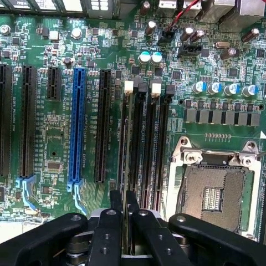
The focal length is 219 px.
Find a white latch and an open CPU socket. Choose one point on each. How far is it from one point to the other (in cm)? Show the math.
White latch: at (128, 85), depth ~ 16.0 cm
Open CPU socket: at (214, 191), depth ~ 18.2 cm
Offset in the image plane ~ 11.2 cm
Depth offset = 18.2 - 16.0 = 2.2 cm
Total distance = sqrt(offset in the image plane**2 + depth offset**2) = sqrt(11.2**2 + 2.2**2) = 11.4 cm
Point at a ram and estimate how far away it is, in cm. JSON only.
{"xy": [127, 145], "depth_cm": 17.9}
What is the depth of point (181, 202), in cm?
18.3
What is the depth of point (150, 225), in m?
0.097
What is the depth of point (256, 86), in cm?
16.9
